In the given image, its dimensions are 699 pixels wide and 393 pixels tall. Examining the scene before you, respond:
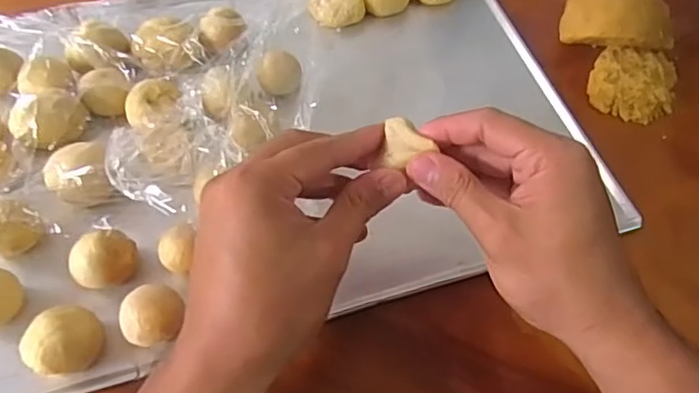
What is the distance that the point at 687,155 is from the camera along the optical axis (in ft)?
1.431

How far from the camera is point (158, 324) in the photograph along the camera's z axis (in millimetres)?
339

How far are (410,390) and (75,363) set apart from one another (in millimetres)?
184

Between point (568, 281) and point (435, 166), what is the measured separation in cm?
8.9

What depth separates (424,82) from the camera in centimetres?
48.3

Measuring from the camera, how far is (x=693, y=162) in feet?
1.417

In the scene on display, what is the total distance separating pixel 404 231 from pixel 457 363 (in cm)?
9.4

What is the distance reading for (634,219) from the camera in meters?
0.400

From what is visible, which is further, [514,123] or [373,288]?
[373,288]

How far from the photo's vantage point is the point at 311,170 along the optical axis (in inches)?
11.78

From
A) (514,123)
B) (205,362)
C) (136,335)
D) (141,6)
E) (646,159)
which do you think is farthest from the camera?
(141,6)

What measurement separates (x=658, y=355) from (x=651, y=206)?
176mm

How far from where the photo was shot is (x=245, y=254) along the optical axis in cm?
27.4

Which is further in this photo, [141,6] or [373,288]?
[141,6]

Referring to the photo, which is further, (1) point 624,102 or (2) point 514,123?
(1) point 624,102

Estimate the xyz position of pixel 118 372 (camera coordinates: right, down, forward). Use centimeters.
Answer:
(-12.8, 9.8, 34.8)

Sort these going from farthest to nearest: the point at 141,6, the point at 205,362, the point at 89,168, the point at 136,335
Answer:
the point at 141,6 > the point at 89,168 > the point at 136,335 > the point at 205,362

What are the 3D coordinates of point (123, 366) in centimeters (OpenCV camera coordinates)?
(-12.6, 9.5, 35.1)

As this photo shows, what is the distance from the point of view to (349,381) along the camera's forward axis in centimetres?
34.9

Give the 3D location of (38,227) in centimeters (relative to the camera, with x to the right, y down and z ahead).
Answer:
(-18.4, 1.8, 37.3)

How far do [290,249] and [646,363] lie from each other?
0.171 meters

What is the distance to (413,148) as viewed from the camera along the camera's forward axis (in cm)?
31.7

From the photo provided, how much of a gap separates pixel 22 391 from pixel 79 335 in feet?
0.132
